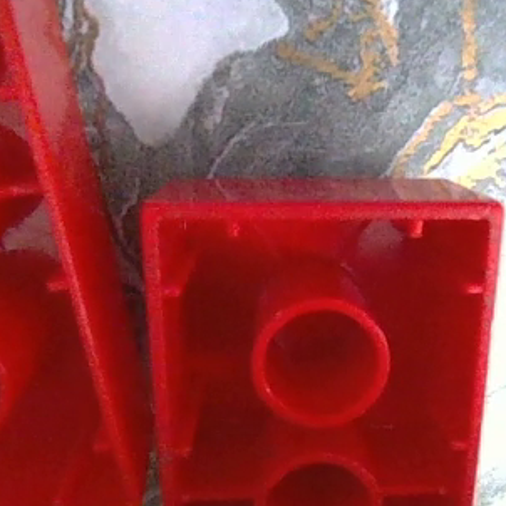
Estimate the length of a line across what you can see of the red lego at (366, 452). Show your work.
True size ≈ 3.2 cm
Edge pixels: (160, 452), (480, 452)
Size in the image = 480 - 160 = 320 px
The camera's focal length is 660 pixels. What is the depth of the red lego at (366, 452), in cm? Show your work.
Depth = focal length × true size / size in the image = 660 × 3.2 / 320 = 6.6 cm
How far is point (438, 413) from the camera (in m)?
0.07
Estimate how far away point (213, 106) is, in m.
0.07
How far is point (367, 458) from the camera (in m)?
0.07
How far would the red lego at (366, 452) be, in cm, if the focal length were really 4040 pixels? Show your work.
Depth = focal length × true size / size in the image = 4040 × 3.2 / 320 = 40.4 cm
